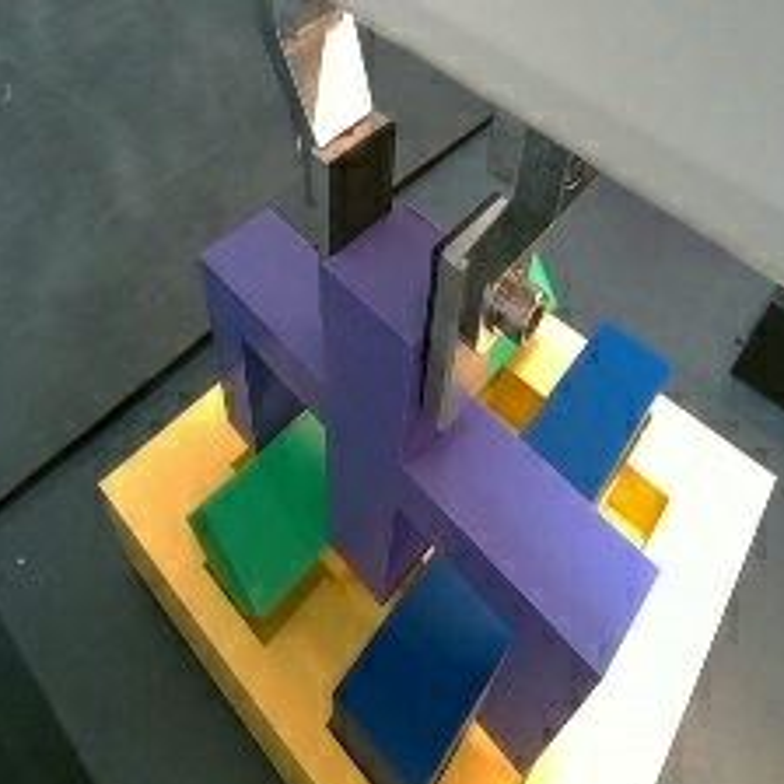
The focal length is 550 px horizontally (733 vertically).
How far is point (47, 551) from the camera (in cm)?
29.0
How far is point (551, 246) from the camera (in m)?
0.447
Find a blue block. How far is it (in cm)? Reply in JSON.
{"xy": [435, 666], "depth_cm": 18.3}
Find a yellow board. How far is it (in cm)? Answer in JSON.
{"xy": [173, 526], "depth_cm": 23.8}
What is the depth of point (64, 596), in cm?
27.7
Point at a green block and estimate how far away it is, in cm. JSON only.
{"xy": [267, 526], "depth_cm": 20.8}
